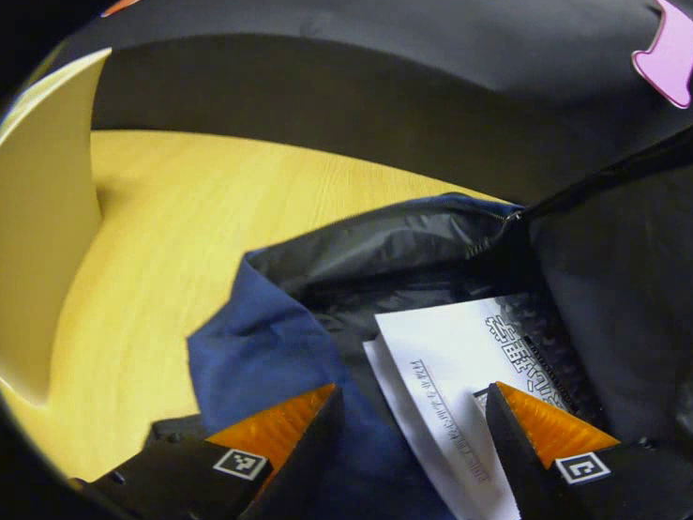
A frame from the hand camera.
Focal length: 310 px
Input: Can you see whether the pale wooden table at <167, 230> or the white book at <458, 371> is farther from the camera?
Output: the pale wooden table
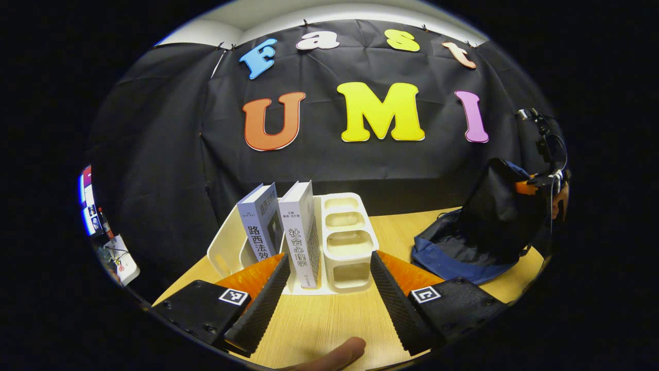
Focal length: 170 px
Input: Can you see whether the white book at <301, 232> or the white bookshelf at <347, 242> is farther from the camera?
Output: the white bookshelf
